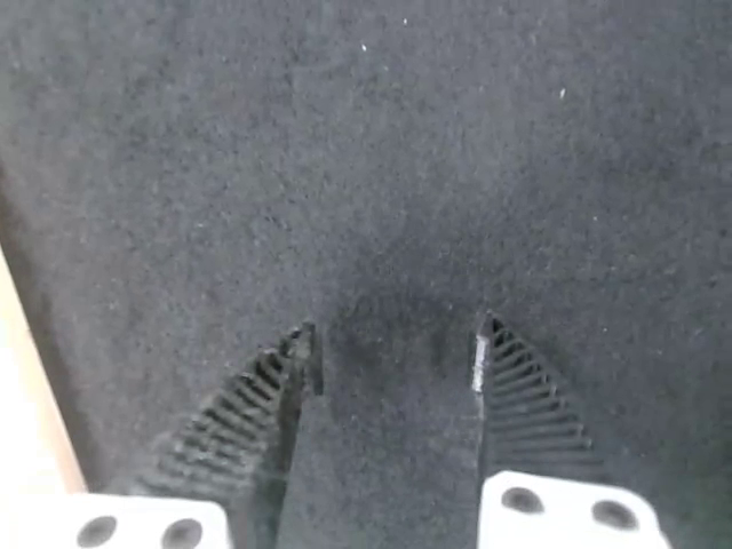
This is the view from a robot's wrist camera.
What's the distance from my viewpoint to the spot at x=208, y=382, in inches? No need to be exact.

Approximately 5in.

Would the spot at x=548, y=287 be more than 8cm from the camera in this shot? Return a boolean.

true

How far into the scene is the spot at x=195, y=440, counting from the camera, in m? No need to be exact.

Around 0.09m.

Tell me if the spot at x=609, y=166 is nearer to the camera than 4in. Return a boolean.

false

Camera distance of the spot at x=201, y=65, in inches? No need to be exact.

It's 5in away.

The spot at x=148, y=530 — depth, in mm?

That's 70mm.

